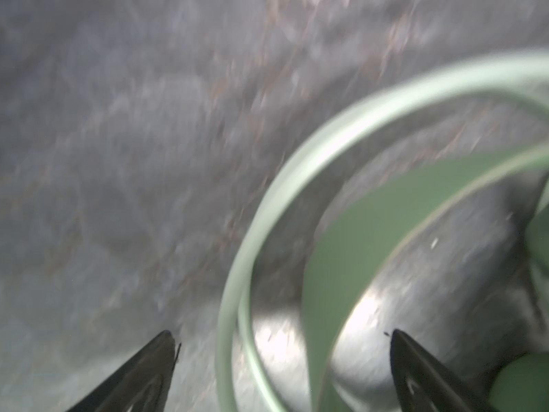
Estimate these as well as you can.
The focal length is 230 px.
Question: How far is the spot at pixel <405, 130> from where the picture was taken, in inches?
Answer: 4.2

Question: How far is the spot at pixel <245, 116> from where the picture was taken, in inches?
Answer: 3.9

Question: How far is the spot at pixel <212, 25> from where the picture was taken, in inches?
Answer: 3.7

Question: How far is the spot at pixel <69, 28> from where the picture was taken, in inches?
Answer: 3.5

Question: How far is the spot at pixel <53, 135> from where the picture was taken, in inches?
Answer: 3.6

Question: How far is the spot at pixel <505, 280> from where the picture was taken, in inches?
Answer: 4.8

